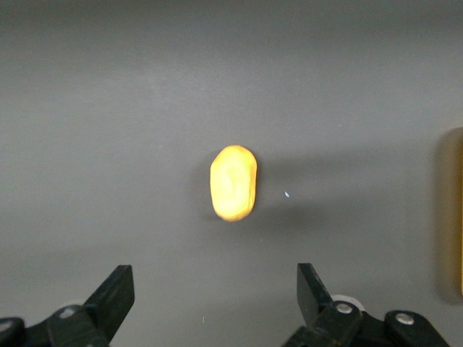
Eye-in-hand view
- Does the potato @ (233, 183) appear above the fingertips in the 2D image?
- yes
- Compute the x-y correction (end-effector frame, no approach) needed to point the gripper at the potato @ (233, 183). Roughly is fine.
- 1cm to the right; 4cm up
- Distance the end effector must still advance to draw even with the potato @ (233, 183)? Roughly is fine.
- 17cm
